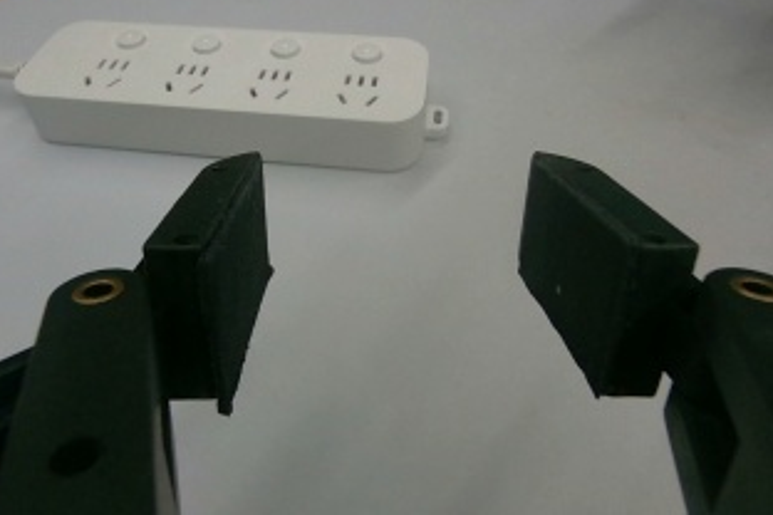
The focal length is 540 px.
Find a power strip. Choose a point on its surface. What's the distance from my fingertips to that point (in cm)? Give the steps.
Where the fingertips would meet: at (407, 227), depth ~ 11.2 cm
Power strip: at (224, 95), depth ~ 25.4 cm
Ahead = object depth - fingertip depth = 25.4 - 11.2 = 14.2 cm
Right of the fingertips ~ -7.4 cm
Down from the fingertips ~ -6.0 cm
Distance = sqrt(ahead**2 + right**2 + down**2) = sqrt(14.2**2 + (-7.4)**2 + (-6.0)**2) = 17.1 cm
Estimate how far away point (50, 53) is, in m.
0.28
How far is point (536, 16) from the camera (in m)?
0.34
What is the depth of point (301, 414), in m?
0.19
